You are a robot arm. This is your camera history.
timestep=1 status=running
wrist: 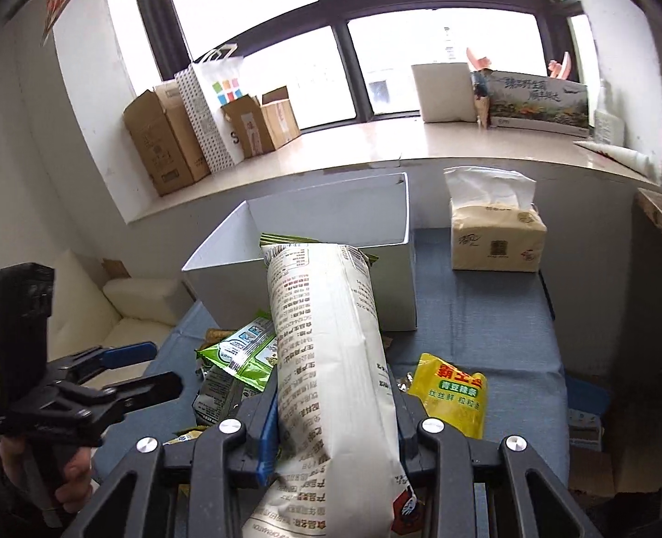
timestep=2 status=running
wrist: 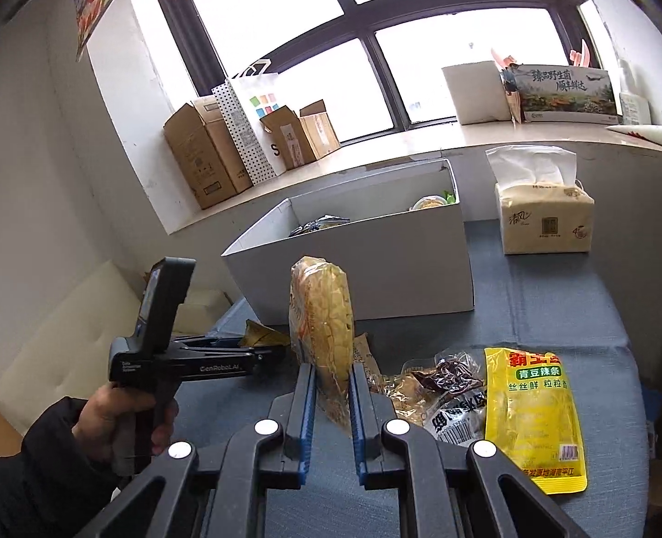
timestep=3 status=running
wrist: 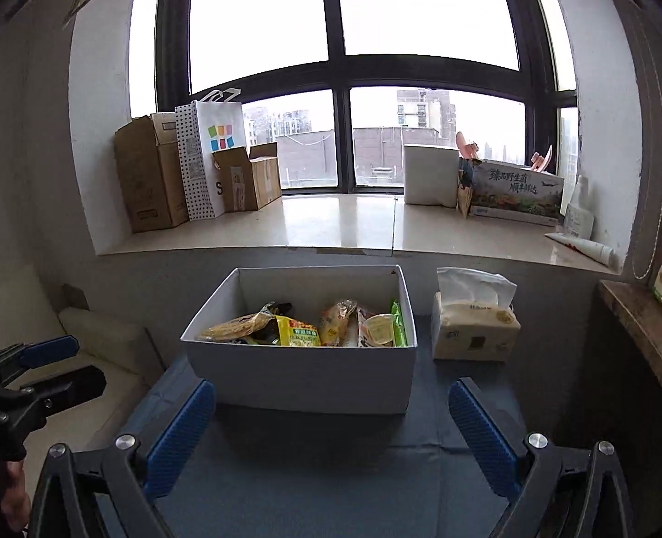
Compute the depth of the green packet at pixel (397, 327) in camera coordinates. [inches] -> 15in
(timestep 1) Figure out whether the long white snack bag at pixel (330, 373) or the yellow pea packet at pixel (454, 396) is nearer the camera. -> the long white snack bag
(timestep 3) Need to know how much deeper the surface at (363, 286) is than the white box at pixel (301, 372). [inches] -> 7in
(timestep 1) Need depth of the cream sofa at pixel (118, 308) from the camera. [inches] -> 43in
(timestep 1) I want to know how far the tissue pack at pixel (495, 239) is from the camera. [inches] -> 13in
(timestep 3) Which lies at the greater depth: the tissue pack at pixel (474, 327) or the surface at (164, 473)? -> the tissue pack at pixel (474, 327)
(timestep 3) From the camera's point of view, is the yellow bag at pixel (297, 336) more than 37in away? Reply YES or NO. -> NO
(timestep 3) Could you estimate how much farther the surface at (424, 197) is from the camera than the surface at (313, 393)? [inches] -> 19in
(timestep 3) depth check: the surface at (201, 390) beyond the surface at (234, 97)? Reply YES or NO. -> NO
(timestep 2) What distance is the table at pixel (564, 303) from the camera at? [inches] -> 9in
